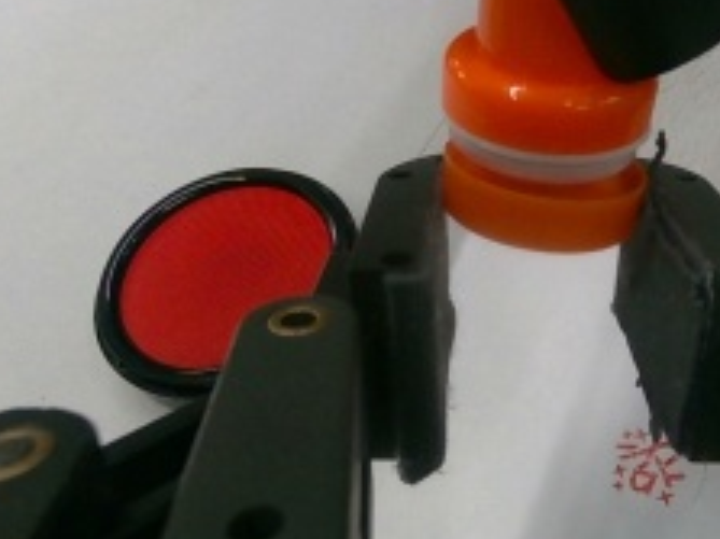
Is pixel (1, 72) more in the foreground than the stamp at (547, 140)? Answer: no
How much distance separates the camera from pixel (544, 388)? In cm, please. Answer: Pixel (544, 388) is at a depth of 15.8 cm.
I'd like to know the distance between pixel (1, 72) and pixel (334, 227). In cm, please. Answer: Going straight from pixel (1, 72) to pixel (334, 227) covers 17.0 cm.
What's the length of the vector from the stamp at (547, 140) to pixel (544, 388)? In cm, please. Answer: Measured point to point, the stamp at (547, 140) and pixel (544, 388) are 9.2 cm apart.
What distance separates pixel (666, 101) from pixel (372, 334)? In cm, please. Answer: As the crow flies, pixel (666, 101) to pixel (372, 334) is 16.2 cm.
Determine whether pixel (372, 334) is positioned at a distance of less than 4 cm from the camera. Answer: no
